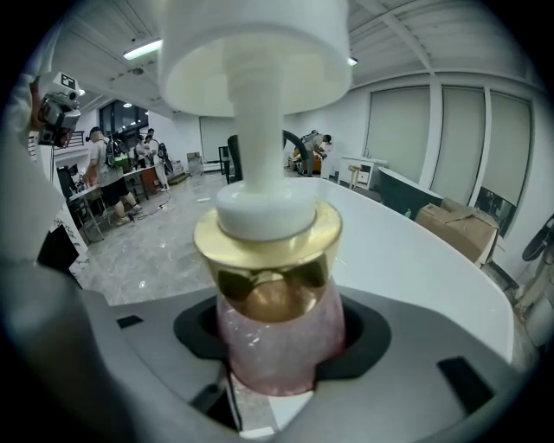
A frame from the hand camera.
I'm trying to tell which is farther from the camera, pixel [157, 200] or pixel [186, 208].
pixel [157, 200]
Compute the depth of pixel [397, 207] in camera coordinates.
5.6ft
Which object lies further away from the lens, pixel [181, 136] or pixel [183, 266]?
pixel [181, 136]
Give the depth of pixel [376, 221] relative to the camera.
1.6ft
